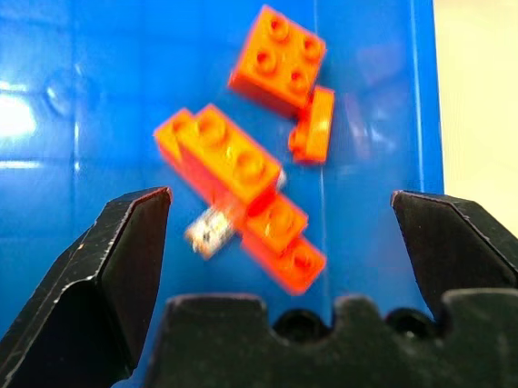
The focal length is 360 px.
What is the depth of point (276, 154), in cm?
15.8
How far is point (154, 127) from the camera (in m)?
0.146
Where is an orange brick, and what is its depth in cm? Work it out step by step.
Position in the image: (276, 69)
Edge pixels: (260, 103), (299, 26)
Size in pixels = sqrt((299 - 260)^2 + (103 - 26)^2) = 86 px
Physical size ≈ 3.5 cm
Distance = focal length * physical size / size in pixels = 360 * 3.5 / 86 = 14.7 cm
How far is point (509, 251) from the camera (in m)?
0.064
